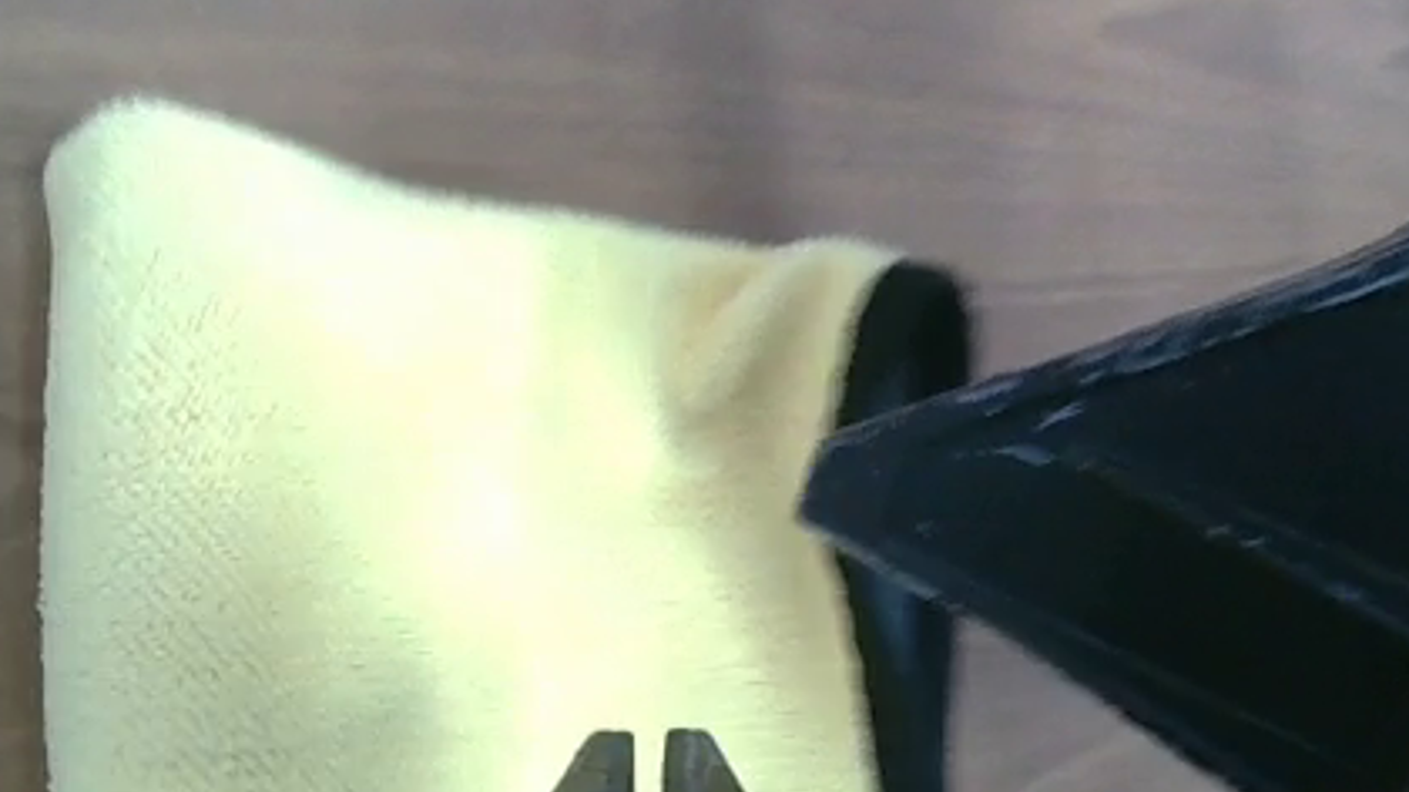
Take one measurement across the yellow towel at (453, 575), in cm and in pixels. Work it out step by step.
True span ~ 12.0 cm
Edge pixels: (43, 571), (835, 580)
Apparent span = sqrt((835 - 43)**2 + (580 - 571)**2) = 792 px
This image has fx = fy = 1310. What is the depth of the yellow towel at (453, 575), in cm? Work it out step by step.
Depth = focal length * true span / apparent span = 1310 * 12.0 / 792 = 19.8 cm
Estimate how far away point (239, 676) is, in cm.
17.0
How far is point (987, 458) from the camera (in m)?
0.155
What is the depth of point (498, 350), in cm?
19.7
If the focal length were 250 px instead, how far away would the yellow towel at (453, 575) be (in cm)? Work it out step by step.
Depth = focal length * true span / apparent span = 250 * 12.0 / 792 = 3.8 cm
